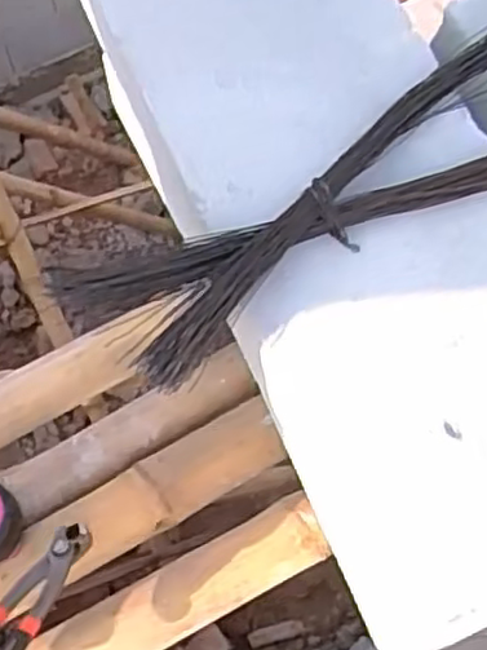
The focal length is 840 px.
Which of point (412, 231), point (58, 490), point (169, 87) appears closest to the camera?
point (412, 231)

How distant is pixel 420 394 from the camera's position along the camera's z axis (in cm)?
52.7

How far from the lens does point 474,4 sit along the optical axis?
2.252ft

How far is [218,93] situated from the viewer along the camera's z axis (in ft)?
2.039

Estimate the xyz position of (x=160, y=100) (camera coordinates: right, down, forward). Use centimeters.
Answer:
(-6.2, -16.5, 62.9)

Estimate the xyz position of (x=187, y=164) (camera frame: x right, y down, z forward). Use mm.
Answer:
(-40, -113, 604)

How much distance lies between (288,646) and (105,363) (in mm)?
2169

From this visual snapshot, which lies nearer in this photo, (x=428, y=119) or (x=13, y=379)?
(x=428, y=119)

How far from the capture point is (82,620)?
0.688 m

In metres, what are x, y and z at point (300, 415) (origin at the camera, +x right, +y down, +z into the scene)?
(0.037, 0.060, 0.556)

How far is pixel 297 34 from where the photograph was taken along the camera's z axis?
2.077 feet

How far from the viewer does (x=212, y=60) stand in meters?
0.633

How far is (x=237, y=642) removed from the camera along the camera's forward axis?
2650mm

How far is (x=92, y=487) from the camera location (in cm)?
75.9

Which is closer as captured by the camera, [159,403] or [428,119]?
[428,119]

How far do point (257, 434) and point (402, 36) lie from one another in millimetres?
348

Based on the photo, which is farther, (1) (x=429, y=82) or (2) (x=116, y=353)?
(2) (x=116, y=353)

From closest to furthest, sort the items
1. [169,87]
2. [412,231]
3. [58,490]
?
[412,231]
[169,87]
[58,490]

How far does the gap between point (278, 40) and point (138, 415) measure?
13.63 inches

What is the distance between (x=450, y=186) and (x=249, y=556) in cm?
34.4

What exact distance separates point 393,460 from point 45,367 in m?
0.362

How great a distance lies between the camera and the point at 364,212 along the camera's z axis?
0.562 m

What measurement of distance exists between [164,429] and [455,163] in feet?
1.177
